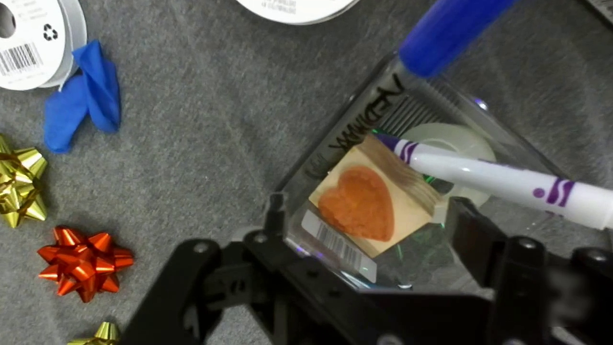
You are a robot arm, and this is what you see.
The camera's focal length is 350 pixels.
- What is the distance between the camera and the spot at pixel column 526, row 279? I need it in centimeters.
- Roughly 9.4 cm.
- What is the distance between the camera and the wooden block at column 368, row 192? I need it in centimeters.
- Roughly 17.3 cm.
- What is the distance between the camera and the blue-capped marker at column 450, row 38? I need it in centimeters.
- Roughly 10.7 cm.
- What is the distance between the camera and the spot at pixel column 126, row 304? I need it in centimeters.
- Roughly 30.1 cm.
